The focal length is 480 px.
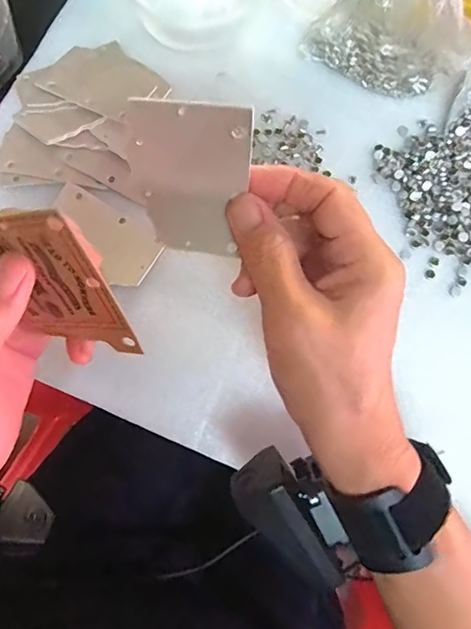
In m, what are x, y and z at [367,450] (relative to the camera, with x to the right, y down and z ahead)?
(0.055, 0.057, 0.211)

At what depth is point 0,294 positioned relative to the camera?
0.17m

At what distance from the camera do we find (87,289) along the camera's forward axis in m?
0.19

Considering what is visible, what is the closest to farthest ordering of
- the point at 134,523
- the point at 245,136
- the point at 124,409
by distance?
1. the point at 245,136
2. the point at 124,409
3. the point at 134,523

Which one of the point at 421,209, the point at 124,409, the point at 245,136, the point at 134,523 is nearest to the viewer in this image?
the point at 245,136

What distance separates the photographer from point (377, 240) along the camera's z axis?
0.21 metres

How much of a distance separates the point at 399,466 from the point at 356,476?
0.063 feet

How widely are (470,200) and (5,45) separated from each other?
1.229 ft

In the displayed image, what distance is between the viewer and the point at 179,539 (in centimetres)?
41.4

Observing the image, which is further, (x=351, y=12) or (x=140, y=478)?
(x=140, y=478)

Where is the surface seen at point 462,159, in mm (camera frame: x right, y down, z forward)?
(160, -110, 346)

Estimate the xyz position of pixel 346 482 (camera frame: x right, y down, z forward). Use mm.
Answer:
(46, 71, 214)

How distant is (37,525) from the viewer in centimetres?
24.4

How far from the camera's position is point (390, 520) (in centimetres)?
21.2

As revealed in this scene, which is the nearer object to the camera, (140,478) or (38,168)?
(38,168)

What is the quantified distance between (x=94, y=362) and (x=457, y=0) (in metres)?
0.32

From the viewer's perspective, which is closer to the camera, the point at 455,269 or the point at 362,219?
the point at 362,219

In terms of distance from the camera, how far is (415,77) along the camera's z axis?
0.36 meters

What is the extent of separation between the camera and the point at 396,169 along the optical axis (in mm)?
347

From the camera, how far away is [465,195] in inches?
13.36

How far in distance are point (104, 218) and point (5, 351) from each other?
0.14 metres

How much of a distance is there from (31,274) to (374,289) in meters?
0.14

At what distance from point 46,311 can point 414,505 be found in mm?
178
